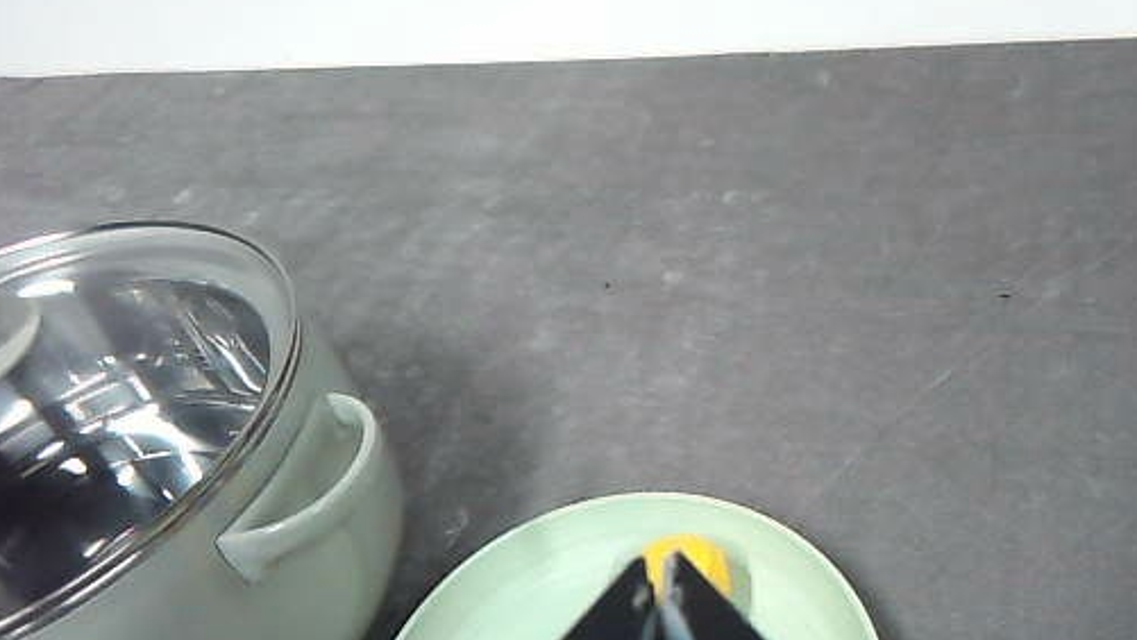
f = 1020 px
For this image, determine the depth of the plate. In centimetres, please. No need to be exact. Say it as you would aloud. Forty-three centimetres.
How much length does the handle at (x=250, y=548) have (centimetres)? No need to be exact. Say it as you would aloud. Seven centimetres.
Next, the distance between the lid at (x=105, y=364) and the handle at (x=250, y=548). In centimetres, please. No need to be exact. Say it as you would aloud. Nineteen centimetres.
